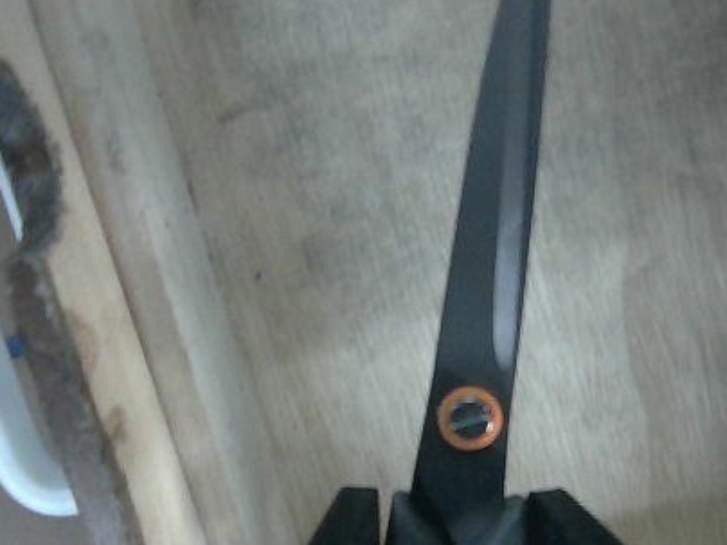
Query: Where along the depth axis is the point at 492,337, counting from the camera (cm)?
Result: Around 14 cm.
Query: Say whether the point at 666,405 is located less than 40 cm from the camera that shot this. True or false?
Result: True.
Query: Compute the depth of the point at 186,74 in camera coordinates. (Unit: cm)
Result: Around 22 cm.
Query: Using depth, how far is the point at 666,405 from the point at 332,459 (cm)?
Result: Around 9 cm.
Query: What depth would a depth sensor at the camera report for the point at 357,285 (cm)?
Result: Around 22 cm.
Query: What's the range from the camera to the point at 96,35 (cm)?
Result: Around 19 cm.
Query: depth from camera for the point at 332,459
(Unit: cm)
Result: Around 23 cm.
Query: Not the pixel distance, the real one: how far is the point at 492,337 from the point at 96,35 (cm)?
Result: Around 12 cm.
